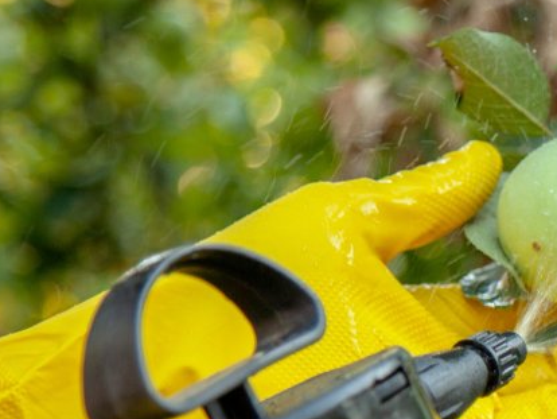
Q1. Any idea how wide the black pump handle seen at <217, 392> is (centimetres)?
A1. 6.3

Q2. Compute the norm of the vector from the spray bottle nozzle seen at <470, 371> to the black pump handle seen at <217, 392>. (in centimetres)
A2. 10.1

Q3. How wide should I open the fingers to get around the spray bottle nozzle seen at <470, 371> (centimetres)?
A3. 1.7

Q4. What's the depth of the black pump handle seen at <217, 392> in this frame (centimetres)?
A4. 55.7

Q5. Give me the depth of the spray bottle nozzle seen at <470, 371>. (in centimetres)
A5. 63.7

